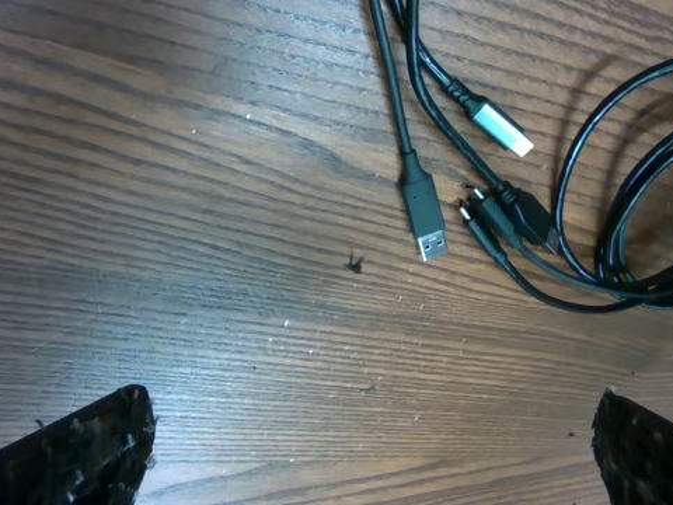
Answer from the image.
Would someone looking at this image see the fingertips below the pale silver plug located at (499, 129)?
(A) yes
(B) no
A
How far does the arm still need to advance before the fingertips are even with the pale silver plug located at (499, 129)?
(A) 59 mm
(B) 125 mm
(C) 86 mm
B
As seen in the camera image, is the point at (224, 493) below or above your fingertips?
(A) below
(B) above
A
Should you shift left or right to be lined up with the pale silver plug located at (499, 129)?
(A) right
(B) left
A
